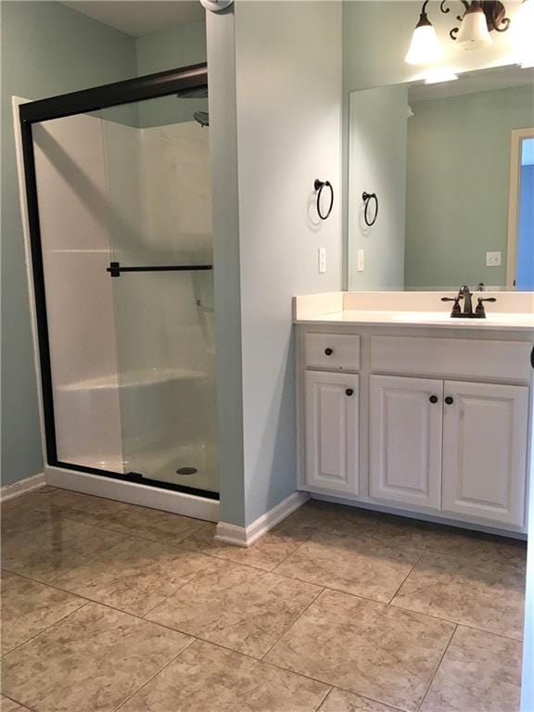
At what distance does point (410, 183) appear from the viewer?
274 centimetres

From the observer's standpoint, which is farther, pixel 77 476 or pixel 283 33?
pixel 77 476

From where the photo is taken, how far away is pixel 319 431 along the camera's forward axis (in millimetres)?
2531

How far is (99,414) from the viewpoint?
307 cm

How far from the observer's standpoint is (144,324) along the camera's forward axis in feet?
9.87

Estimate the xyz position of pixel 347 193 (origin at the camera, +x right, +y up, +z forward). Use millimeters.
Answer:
(398, 807, 2863)

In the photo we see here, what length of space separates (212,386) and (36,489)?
1.05 metres

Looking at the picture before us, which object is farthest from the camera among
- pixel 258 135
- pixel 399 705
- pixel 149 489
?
pixel 149 489

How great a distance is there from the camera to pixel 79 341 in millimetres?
3043

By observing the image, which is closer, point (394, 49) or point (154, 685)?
point (154, 685)

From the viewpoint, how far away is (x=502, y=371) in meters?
2.11

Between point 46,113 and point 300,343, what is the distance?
1.60 m

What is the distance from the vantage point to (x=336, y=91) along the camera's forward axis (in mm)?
2742

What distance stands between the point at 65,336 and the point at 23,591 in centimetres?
138

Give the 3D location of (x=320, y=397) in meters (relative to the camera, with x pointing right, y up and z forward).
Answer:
(0.23, -0.18, 2.52)

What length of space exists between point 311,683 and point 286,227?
1.65 meters

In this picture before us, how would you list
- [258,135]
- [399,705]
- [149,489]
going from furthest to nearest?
[149,489] > [258,135] > [399,705]

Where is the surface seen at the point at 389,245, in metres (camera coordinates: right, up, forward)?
(0.60, 0.54, 2.81)

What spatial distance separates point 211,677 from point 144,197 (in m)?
2.23

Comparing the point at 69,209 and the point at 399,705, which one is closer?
the point at 399,705

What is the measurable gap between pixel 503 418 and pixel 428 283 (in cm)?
83

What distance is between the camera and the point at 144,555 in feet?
7.19

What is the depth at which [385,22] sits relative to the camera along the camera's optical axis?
8.64 ft
